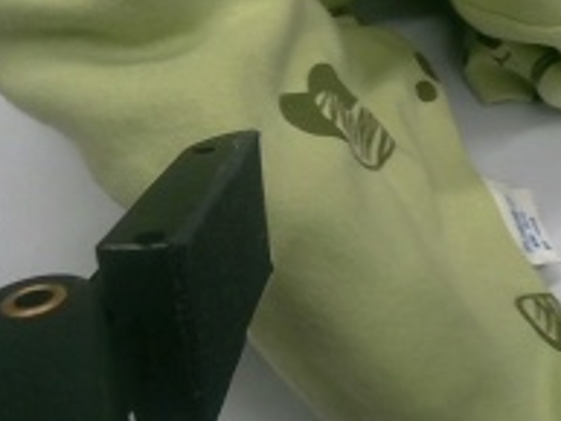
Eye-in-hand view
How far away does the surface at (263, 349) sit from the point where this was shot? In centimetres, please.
approximately 12.3 centimetres
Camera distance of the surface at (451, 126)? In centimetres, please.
approximately 17.1 centimetres
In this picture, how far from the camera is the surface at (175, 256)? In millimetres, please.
approximately 75 millimetres
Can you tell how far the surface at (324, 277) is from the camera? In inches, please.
approximately 4.4 inches
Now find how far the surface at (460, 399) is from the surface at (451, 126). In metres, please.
approximately 0.085 metres
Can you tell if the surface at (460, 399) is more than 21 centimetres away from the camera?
no
